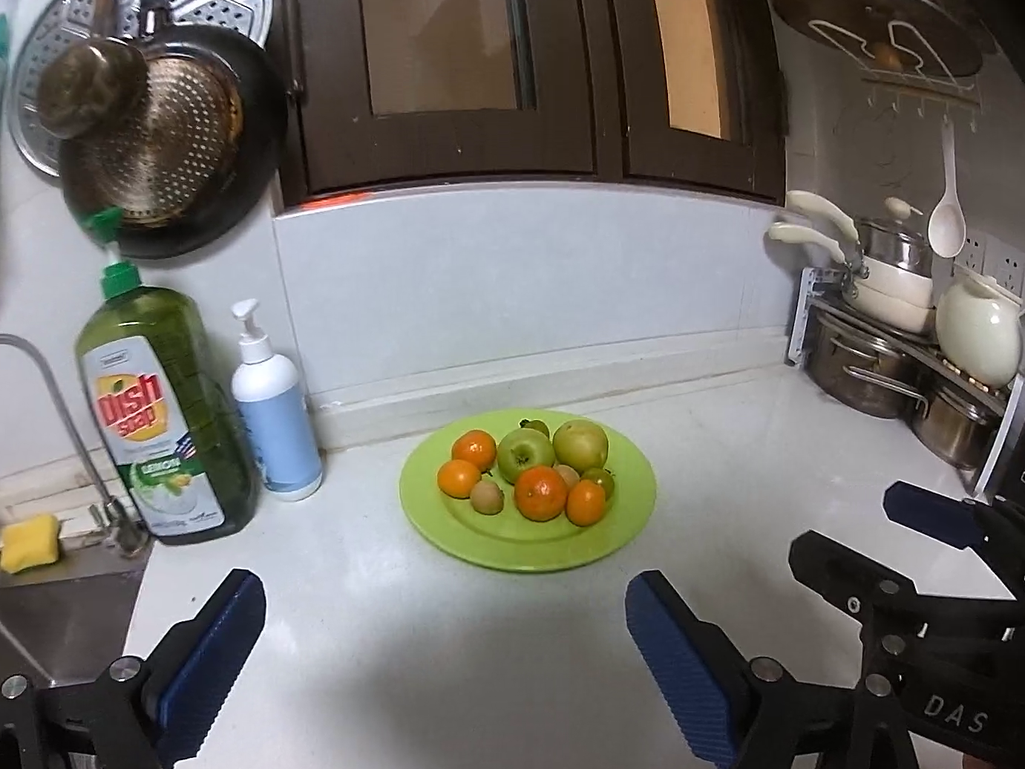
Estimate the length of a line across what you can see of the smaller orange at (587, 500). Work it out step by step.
True size ~ 3.5 cm
Edges: (579, 526), (593, 482)
Size in the image = sqrt((593 - 579)**2 + (526 - 482)**2) = 46 px
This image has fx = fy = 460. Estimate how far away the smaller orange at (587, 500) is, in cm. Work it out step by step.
Depth = focal length * true size / size in the image = 460 * 3.5 / 46 = 35.0 cm
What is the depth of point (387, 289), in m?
0.424
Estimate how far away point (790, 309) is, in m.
0.561
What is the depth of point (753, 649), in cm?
23.1
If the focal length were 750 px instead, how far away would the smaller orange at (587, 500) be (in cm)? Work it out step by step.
Depth = focal length * true size / size in the image = 750 * 3.5 / 46 = 57.1 cm
